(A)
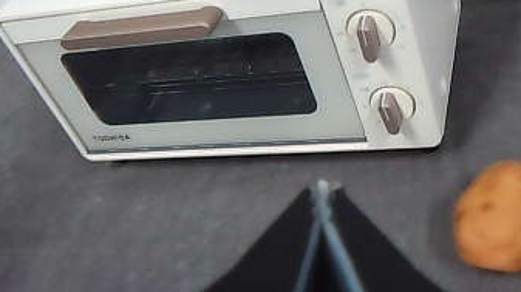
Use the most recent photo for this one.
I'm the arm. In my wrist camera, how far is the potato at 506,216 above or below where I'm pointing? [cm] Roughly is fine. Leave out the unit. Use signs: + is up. -20
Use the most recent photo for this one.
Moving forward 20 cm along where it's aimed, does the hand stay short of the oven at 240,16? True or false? true
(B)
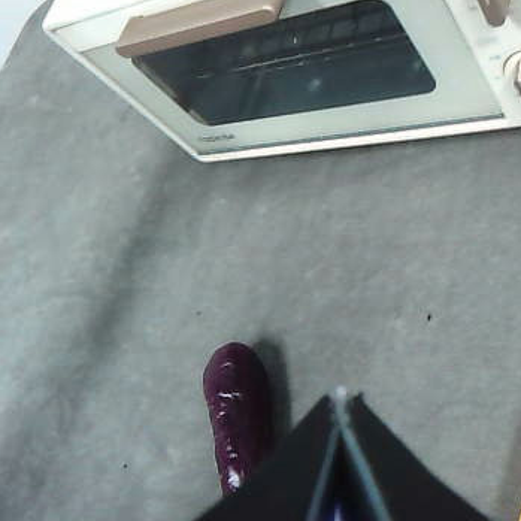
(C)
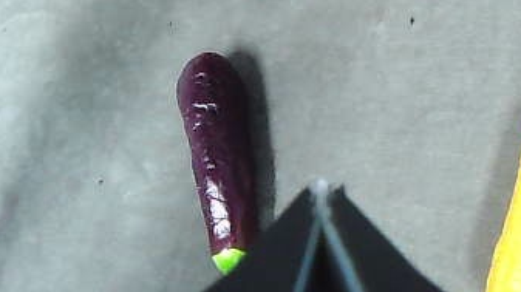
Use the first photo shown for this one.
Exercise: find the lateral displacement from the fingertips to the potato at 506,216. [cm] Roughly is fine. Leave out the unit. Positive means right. 12
